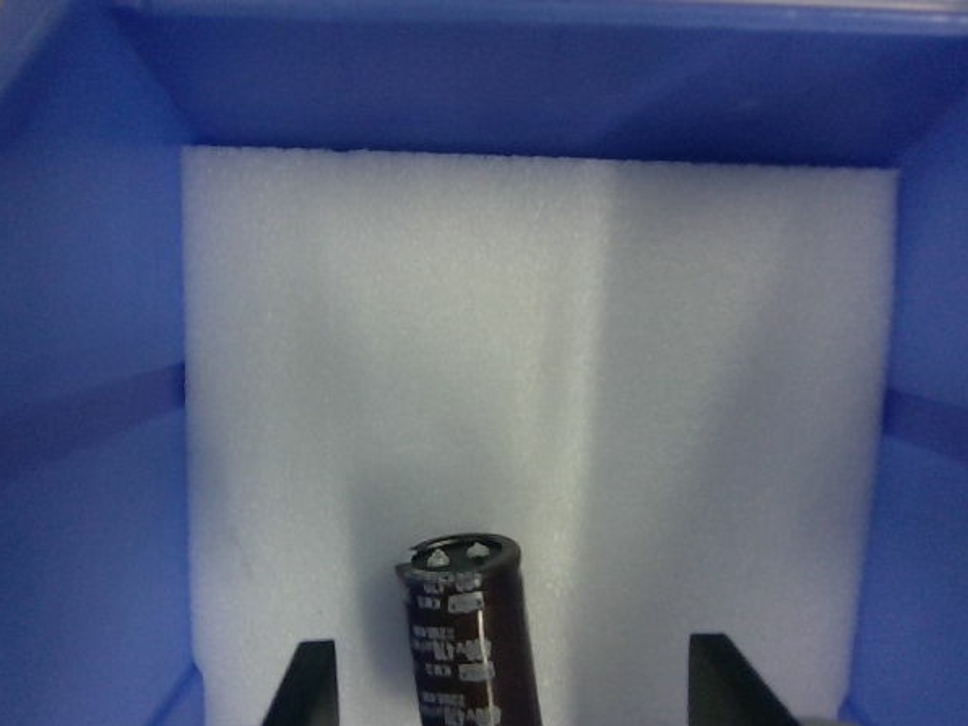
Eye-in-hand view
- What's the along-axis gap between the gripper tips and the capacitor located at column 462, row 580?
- Approximately 2.5 centimetres.
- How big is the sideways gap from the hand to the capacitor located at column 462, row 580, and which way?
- 1.0 centimetres left.
